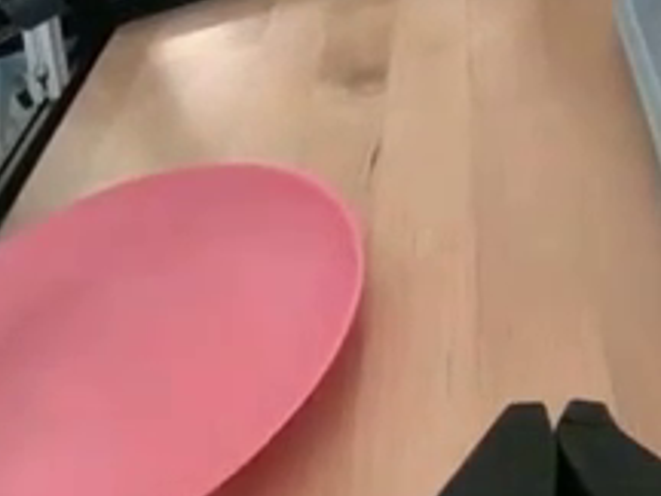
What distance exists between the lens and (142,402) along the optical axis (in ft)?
1.350

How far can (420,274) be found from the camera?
41.7 centimetres

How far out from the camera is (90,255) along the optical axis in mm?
512

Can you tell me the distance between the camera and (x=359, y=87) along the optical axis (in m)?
0.576

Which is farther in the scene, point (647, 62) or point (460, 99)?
point (460, 99)

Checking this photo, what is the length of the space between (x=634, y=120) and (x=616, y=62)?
60 millimetres

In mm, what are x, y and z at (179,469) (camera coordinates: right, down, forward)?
(-53, 81, 368)

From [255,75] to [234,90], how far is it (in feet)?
0.058

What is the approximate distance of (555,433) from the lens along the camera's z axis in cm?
9.1

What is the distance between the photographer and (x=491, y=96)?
51.4cm

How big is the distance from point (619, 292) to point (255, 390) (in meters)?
0.145

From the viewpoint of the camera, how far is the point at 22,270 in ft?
1.686

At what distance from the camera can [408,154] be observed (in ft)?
1.626

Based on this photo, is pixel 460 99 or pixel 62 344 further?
pixel 460 99

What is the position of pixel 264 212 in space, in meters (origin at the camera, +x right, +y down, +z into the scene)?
(-0.029, -0.016, 0.478)

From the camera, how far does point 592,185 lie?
16.60 inches

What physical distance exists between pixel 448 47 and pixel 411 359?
25.8 cm

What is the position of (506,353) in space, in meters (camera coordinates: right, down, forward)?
(0.066, 0.039, 0.360)

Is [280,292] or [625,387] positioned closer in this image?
[625,387]

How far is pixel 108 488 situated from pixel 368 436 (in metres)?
0.100

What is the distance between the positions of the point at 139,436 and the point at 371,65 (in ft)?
0.938

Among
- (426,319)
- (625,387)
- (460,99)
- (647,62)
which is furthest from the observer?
(460,99)

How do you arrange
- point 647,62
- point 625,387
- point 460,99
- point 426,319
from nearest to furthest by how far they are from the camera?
point 625,387, point 426,319, point 647,62, point 460,99
